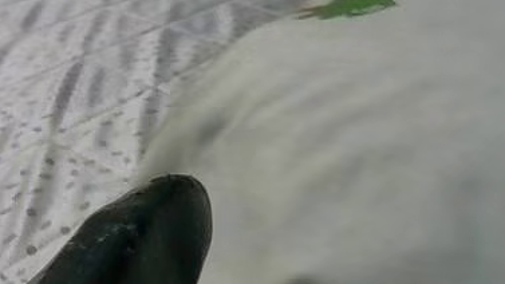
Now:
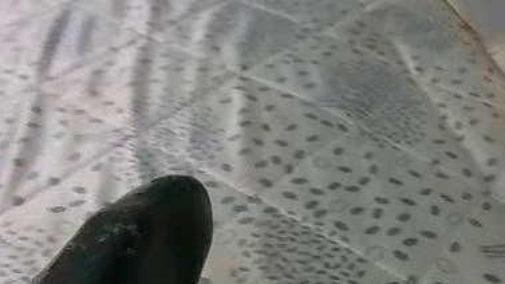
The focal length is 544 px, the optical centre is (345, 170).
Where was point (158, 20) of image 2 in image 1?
[164, 72]
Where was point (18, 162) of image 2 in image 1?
[31, 212]
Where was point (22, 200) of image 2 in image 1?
[35, 249]
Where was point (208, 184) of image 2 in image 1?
hidden
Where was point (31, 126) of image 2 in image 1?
[44, 177]
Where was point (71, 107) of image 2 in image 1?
[82, 158]
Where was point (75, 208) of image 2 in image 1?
hidden
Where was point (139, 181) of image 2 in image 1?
hidden
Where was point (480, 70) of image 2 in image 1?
hidden
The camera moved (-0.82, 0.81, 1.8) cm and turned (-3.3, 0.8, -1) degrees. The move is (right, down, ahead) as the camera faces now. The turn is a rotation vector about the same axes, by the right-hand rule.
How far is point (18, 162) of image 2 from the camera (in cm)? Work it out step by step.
Same point in image 1: (31, 212)
Lens distortion: small
With the camera's turn undone = (31, 212) rotated by (3.3, -0.8, 1) degrees = (21, 175)
Parallax in y = 175 − 162 = 13 px
Pixels from centre = 175 − 170 = 5 px
Depth = (focal length × move down − pixels from centre × move ahead) / parallax = (544 × 0.81 − 5 × 1.8) / 13 = (440.64 − 9) / 13 = 431.64 / 13 = 33.2 cm
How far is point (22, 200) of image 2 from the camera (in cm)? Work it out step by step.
Same point in image 1: (35, 249)
Lens distortion: small
With the camera's turn undone = (35, 249) rotated by (3.3, -0.8, 1) degrees = (26, 212)
Parallax in y = 212 − 200 = 12 px
Pixels from centre = 212 − 170 = 42 px
Depth = (focal length × move down − pixels from centre × move ahead) / parallax = (544 × 0.81 − 42 × 1.8) / 12 = (440.64 − 75.6) / 12 = 365.04 / 12 = 30.4 cm
